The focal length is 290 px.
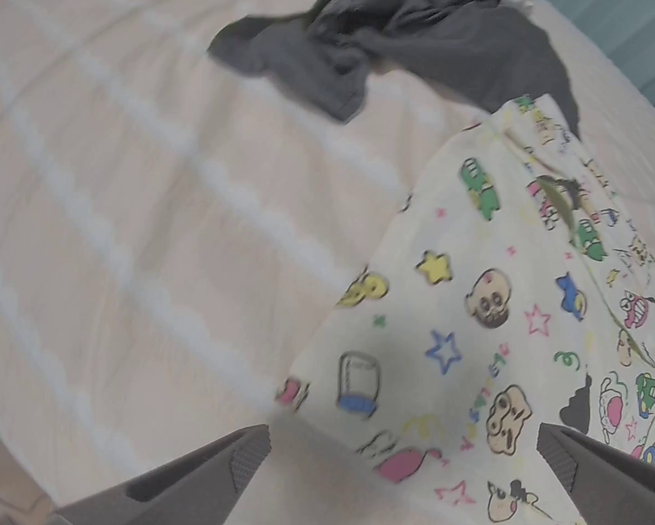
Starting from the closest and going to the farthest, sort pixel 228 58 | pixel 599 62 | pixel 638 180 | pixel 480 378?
pixel 480 378, pixel 228 58, pixel 638 180, pixel 599 62

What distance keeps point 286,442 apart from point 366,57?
0.273 metres

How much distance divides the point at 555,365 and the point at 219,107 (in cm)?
31.2

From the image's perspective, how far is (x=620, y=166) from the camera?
28.7 centimetres

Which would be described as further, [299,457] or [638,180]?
[638,180]

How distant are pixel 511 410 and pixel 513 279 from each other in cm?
9.4

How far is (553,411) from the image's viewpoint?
5.78 inches

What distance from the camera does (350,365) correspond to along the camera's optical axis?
0.148m

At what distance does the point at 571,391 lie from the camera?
153 mm

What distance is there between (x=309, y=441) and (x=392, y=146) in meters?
0.199

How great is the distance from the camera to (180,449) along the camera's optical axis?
0.415ft

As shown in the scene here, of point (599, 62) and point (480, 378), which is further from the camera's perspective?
point (599, 62)

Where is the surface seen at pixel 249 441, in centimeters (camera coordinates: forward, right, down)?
(8.8, -2.9, 5.9)

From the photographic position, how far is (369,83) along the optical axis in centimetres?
22.1

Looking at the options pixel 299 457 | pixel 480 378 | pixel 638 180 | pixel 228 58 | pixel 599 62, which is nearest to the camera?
pixel 299 457

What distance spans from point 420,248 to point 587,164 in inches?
10.34

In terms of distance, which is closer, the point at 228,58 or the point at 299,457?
the point at 299,457

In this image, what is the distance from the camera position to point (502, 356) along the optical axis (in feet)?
0.516

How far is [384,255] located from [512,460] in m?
0.162

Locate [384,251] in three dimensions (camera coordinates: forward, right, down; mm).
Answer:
(173, 35, -7)

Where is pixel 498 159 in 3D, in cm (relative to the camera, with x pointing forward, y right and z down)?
(21.2, 14.2, -9.3)

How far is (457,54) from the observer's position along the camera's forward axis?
0.199 metres

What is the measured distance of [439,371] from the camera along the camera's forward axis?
0.490ft
